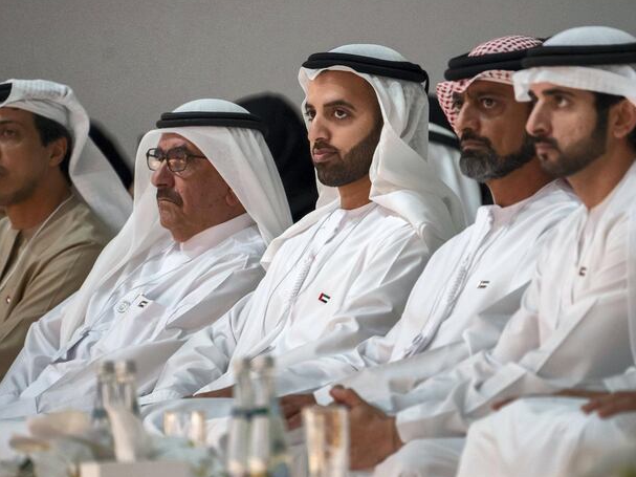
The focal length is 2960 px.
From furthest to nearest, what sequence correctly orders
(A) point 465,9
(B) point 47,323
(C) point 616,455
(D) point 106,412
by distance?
(A) point 465,9 > (B) point 47,323 > (D) point 106,412 > (C) point 616,455

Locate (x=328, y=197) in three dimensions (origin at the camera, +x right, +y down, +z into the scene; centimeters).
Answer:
(4, -15, 1120)

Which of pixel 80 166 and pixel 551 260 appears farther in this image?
pixel 80 166

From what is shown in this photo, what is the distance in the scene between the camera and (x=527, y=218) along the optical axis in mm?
9061

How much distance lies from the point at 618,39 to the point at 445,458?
1323mm

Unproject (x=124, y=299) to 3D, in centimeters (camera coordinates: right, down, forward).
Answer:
(-77, 24, 1171)

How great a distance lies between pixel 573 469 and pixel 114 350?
16.1ft

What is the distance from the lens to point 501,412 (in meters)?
6.81

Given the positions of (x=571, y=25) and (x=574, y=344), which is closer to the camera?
(x=574, y=344)

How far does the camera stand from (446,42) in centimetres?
1489

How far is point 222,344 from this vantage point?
35.6 feet

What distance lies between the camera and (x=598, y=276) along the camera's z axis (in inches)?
301

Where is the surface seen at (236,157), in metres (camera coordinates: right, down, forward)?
(-0.32, -0.32, 11.72)

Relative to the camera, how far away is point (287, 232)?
36.0 ft

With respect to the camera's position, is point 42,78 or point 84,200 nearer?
point 84,200

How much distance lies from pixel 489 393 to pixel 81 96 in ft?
31.2

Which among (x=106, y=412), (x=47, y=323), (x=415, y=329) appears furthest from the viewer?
(x=47, y=323)

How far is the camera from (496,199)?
30.5 ft

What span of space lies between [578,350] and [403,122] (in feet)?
9.45

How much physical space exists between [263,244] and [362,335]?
216cm

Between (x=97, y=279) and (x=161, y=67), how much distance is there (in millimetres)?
4816

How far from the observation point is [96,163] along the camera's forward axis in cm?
1331

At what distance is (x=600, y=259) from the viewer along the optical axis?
7694mm
